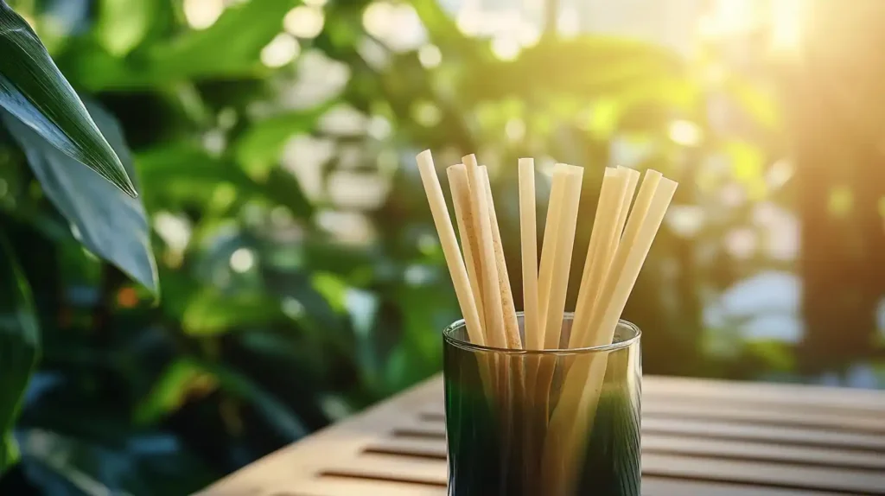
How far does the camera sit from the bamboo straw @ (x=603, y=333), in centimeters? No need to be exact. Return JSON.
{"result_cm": 51}
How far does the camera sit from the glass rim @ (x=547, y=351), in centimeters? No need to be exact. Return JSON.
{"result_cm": 49}
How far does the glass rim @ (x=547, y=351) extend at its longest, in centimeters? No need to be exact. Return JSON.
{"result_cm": 8}
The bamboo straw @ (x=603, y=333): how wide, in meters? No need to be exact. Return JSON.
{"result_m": 0.01}
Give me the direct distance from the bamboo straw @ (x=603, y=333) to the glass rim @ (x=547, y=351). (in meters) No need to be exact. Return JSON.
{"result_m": 0.03}
